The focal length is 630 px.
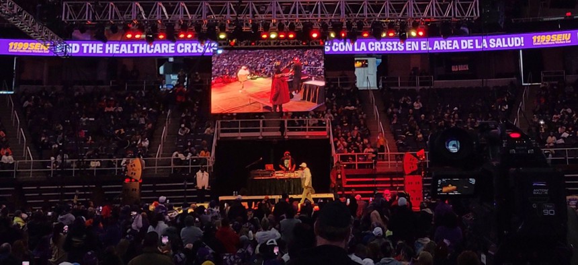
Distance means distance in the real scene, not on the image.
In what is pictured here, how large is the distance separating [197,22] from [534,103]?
15549 mm

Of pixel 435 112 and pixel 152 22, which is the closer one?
pixel 152 22

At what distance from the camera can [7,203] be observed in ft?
68.3

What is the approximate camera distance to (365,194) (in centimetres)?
2159

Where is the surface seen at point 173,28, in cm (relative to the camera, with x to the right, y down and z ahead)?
(-385, -345, 2103)

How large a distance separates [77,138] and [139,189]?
6.75 meters

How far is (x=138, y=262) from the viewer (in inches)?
220

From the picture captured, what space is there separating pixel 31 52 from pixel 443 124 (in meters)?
17.9

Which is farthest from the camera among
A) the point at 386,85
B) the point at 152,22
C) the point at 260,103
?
the point at 386,85

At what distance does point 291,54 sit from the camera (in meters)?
25.4

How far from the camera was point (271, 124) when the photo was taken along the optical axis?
85.8 feet

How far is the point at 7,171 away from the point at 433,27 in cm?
1677

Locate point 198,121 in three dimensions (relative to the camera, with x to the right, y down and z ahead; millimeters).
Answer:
(-3720, -456, 26078)

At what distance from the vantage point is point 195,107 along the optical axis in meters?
27.5

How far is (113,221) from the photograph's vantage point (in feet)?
30.8

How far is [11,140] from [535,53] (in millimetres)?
25096

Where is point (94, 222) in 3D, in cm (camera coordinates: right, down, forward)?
(-301, 139, 979)

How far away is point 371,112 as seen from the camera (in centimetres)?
2806

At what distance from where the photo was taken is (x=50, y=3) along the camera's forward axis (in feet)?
70.0

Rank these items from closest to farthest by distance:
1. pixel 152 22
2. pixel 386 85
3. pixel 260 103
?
pixel 152 22, pixel 260 103, pixel 386 85

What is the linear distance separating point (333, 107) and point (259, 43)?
14.5 feet

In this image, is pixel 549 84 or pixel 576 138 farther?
pixel 549 84
